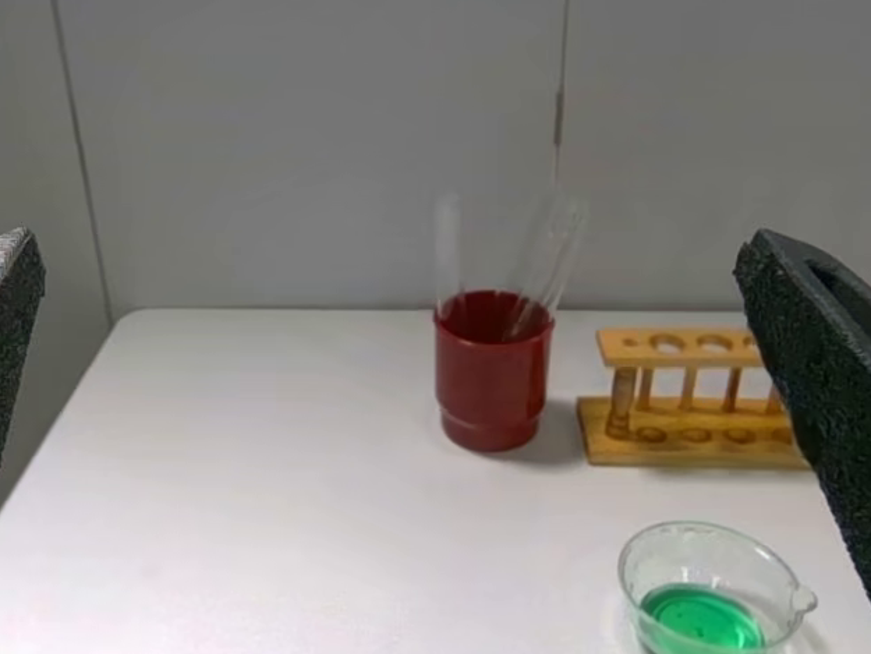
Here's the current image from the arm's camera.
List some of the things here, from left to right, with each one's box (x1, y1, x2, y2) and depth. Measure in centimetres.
- glass test tube: [433, 192, 463, 318]; 76.0 cm
- red cup: [435, 290, 555, 452]; 59.6 cm

